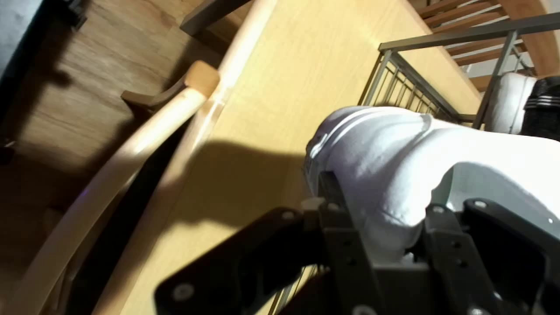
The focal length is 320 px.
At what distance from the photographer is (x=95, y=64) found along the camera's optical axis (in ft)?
3.256

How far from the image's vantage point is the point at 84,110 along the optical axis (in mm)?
990

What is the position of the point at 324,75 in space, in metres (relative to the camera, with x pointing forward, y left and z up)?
(0.540, -0.070, 0.140)

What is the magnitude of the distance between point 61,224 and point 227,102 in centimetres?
25.5

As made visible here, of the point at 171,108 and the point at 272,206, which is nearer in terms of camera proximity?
the point at 171,108

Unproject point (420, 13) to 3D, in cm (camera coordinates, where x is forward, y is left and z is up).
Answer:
(71.7, -30.8, 32.3)

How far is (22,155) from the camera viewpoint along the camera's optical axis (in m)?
0.924

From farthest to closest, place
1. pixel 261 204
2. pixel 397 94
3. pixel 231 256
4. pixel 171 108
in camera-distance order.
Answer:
pixel 397 94 > pixel 261 204 > pixel 171 108 > pixel 231 256

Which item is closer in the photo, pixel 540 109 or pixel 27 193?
pixel 540 109

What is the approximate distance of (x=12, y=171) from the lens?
915mm

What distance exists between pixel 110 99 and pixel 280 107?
75.5 cm

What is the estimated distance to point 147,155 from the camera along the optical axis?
1.048ft

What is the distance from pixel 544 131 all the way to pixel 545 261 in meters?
0.301

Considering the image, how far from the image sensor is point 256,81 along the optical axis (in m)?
0.479

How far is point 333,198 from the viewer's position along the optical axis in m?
0.136

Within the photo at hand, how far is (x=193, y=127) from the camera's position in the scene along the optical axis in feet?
1.480

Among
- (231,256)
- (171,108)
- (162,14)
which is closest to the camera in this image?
(231,256)

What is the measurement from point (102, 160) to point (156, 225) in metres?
0.721

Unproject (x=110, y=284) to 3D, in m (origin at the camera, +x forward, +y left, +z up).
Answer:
(0.427, 0.229, -0.168)

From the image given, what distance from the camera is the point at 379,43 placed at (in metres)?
0.588

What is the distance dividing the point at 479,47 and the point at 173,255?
84.5 cm

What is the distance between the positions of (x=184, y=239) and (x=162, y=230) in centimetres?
3.5

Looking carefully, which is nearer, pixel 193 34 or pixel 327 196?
pixel 327 196
